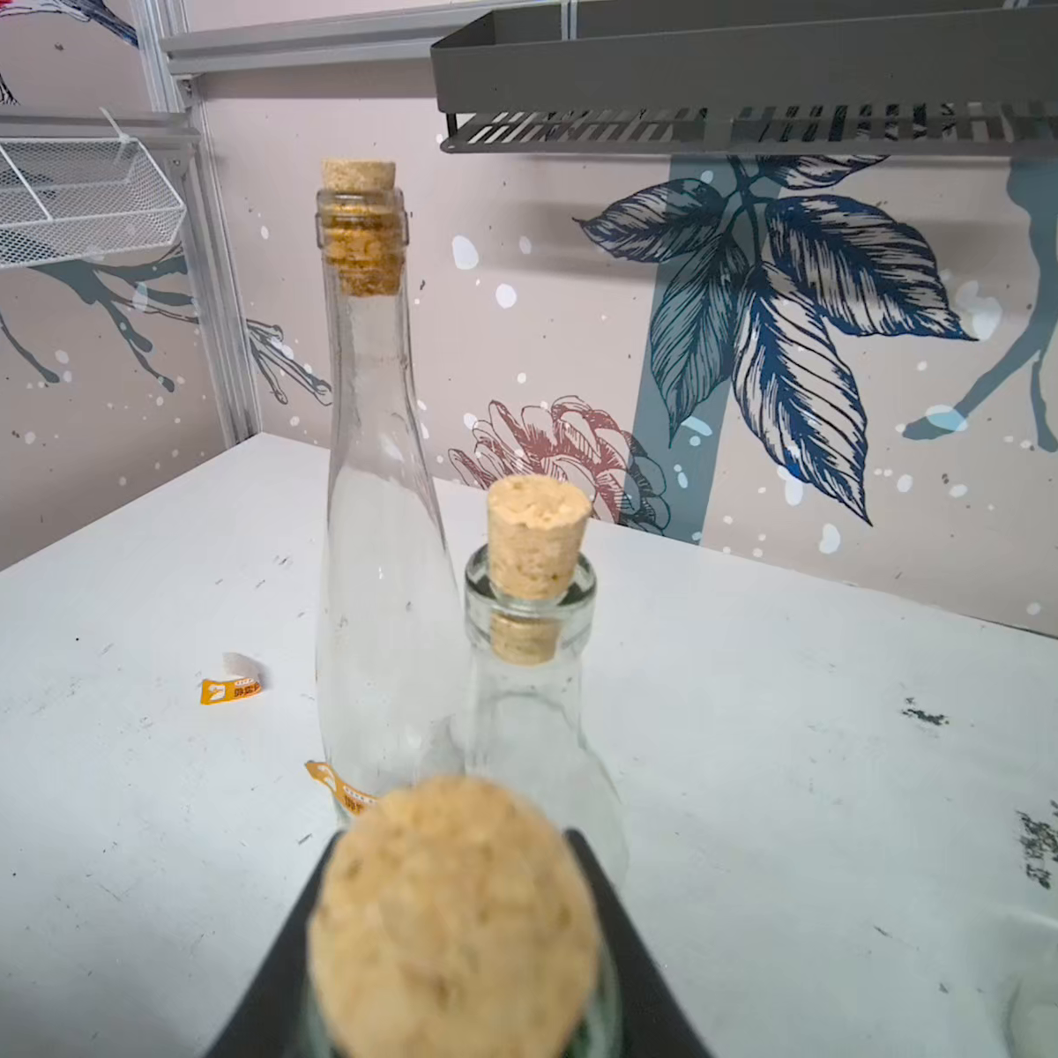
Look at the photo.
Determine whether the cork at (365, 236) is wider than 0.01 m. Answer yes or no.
Yes
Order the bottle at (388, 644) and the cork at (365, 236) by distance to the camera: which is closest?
The cork
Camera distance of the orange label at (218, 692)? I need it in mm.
Around 447 mm
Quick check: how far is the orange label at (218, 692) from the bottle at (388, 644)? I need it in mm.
Around 269 mm
